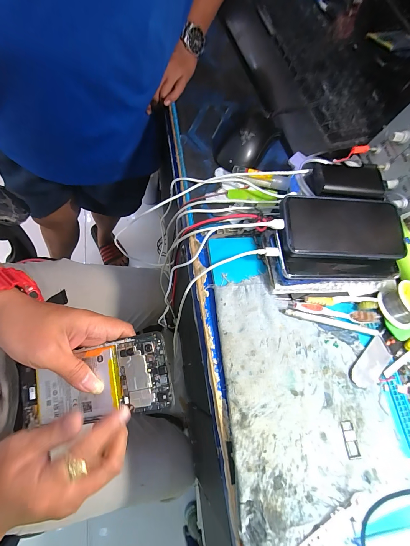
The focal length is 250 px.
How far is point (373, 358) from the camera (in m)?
0.310
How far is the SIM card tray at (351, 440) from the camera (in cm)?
28.9
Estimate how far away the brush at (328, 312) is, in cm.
32.4
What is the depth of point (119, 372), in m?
0.255
